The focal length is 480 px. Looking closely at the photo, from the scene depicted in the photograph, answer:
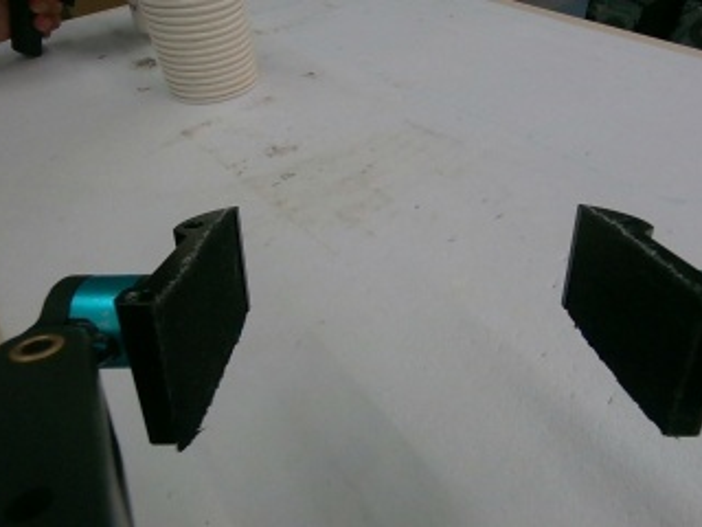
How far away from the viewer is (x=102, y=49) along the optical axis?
0.463 meters

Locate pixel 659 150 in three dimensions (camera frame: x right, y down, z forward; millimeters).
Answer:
(191, -70, 287)

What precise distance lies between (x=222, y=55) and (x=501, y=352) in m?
0.294

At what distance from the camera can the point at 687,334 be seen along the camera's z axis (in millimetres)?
73

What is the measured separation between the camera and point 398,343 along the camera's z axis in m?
0.200

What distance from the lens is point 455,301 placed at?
0.214 m

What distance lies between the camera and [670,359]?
0.077m

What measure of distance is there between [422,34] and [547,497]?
415 millimetres

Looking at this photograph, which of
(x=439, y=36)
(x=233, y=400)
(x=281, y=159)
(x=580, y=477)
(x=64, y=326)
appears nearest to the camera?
(x=64, y=326)

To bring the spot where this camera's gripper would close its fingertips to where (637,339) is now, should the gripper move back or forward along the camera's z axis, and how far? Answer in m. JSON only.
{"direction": "back", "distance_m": 0.027}

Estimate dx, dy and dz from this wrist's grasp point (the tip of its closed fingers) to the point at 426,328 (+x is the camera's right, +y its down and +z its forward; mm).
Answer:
(20, 21, 93)

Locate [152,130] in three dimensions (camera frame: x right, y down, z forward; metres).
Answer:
(-0.141, -0.095, 0.344)

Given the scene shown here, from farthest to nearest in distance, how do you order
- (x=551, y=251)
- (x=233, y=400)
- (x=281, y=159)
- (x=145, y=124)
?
(x=145, y=124)
(x=281, y=159)
(x=551, y=251)
(x=233, y=400)

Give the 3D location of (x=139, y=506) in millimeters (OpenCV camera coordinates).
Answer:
(-71, 81, 162)

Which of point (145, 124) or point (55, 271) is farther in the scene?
point (145, 124)

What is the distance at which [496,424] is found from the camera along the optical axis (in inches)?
6.77

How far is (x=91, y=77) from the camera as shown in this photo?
0.417 metres

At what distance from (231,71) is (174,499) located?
0.304m

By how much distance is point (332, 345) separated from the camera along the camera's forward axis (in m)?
0.202

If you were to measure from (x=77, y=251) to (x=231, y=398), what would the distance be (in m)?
0.133

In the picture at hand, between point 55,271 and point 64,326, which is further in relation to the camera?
point 55,271

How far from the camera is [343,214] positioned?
0.264 metres

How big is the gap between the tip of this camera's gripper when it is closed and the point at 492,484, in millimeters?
88

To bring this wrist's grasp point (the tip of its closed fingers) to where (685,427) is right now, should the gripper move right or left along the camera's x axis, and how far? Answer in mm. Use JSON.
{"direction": "right", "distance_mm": 43}

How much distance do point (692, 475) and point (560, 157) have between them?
192mm

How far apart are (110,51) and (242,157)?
0.253 metres
